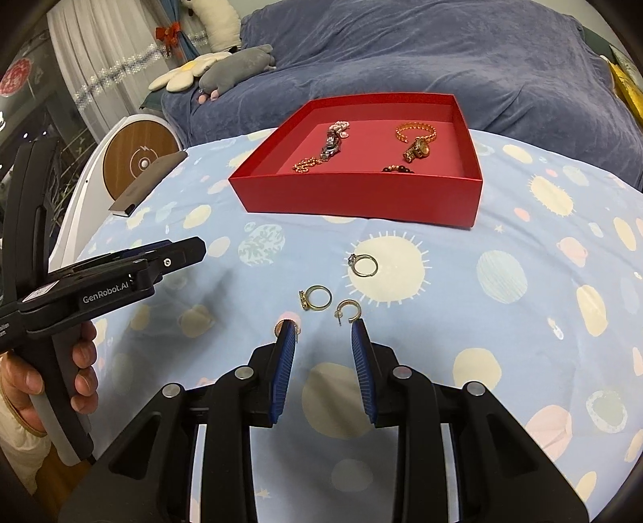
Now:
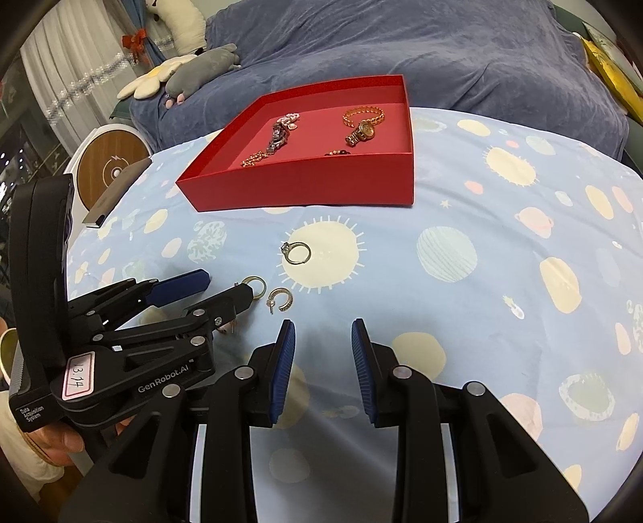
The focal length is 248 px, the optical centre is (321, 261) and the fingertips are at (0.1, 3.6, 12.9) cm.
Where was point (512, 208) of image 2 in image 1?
[554, 237]
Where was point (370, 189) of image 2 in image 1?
[436, 209]
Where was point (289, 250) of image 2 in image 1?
[355, 262]
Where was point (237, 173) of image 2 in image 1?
[294, 177]
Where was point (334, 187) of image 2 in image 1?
[396, 203]
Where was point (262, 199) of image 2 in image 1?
[319, 206]
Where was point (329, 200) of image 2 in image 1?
[391, 215]
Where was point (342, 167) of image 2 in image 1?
[406, 185]
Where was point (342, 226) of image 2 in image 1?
[407, 242]
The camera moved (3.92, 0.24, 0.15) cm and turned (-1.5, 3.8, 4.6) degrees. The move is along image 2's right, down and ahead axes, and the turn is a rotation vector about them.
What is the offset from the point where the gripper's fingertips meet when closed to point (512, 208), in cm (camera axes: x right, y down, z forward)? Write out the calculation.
Same point in image 1: (554, 237)
Lens distortion: too large to triangulate
Estimated depth ≈ 16.6 cm
Right of the camera ≈ 16.7 cm
Down from the camera ≈ -4.6 cm
Offset = (right, down, depth) - fingertips = (16.7, -4.6, 16.6) - (0.1, 3.6, 12.9) = (16.6, -8.2, 3.7) cm
Is that point where the fingertips would close? no
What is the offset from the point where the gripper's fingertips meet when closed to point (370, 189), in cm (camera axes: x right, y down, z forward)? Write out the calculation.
Same point in image 1: (436, 209)
Lens distortion: too large to triangulate
Estimated depth ≈ 18.5 cm
Right of the camera ≈ 3.8 cm
Down from the camera ≈ -5.6 cm
Offset = (right, down, depth) - fingertips = (3.8, -5.6, 18.5) - (0.1, 3.6, 12.9) = (3.7, -9.2, 5.6) cm
Is that point where the fingertips would close? no
